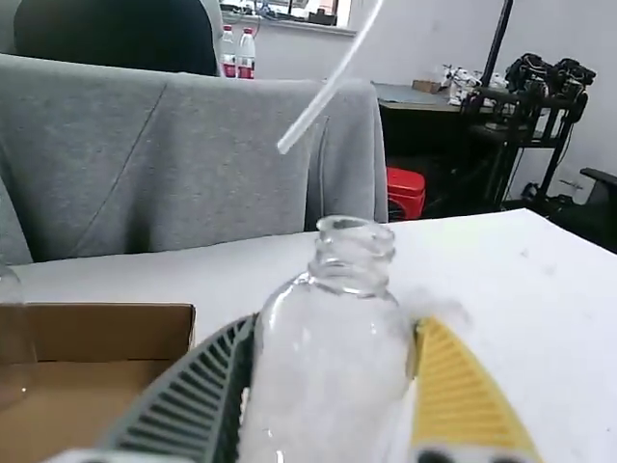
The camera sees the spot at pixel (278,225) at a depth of 61.5 centimetres.
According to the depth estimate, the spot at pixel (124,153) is 49.7 centimetres from the camera.
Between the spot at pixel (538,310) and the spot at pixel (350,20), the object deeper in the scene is the spot at pixel (350,20).
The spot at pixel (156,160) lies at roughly 51.0 centimetres from the camera.
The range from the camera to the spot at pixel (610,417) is 37.3 centimetres.
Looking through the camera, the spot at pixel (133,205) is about 53.0 centimetres away.
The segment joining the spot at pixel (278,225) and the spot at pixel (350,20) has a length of 208.1 centimetres.
